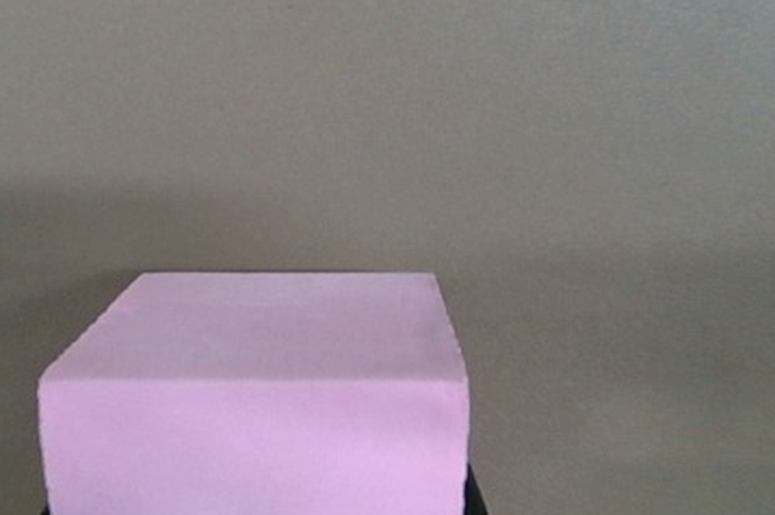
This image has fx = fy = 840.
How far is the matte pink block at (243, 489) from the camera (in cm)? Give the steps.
True size ≈ 5.9 cm
Edge pixels: (48, 489), (462, 489)
Apparent size = 462 - 48 = 414 px
Depth = focal length * true size / apparent size = 840 * 5.9 / 414 = 12.0 cm
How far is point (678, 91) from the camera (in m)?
0.185
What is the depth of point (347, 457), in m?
0.117
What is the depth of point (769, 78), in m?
0.184
